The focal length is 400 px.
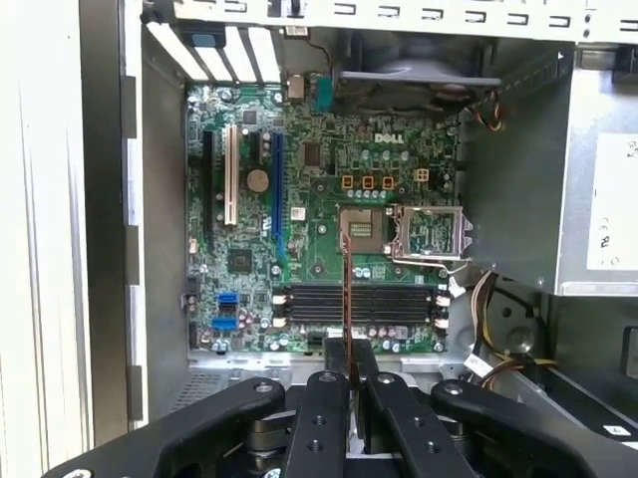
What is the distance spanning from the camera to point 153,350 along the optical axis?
290 mm

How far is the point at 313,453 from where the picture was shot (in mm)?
76

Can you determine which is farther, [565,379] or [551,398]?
[565,379]

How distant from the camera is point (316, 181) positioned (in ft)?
1.18

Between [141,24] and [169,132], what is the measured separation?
0.405ft

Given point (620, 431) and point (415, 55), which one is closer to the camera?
point (415, 55)

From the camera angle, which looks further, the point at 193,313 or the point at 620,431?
the point at 193,313

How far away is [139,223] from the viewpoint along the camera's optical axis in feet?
0.68

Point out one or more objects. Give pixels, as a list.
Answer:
- ram [348, 300]

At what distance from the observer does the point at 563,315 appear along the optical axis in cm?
37.3

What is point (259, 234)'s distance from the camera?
362 mm

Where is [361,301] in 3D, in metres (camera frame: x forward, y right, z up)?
(0.367, 0.039, -0.054)

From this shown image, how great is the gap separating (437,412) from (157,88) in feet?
0.94

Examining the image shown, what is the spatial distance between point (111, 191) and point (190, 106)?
17.3 cm

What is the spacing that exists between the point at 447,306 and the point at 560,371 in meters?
0.12

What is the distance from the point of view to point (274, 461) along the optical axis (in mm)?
104

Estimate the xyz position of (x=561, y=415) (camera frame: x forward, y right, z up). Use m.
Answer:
(0.277, 0.172, -0.123)

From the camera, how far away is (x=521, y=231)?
10.51 inches
